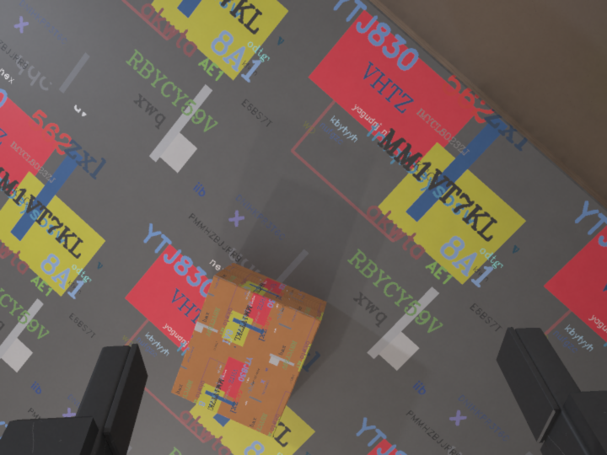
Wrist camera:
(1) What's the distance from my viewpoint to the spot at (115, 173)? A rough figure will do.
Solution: About 0.40 metres
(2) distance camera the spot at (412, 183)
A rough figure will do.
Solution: About 0.37 metres
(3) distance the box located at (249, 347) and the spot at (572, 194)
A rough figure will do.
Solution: About 0.28 metres
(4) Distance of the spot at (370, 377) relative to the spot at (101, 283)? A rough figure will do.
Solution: About 0.25 metres
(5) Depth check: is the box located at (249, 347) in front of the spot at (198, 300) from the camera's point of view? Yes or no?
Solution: Yes
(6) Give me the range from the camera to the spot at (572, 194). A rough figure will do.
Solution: About 0.35 metres
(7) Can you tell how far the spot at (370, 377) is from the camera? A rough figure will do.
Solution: About 0.39 metres
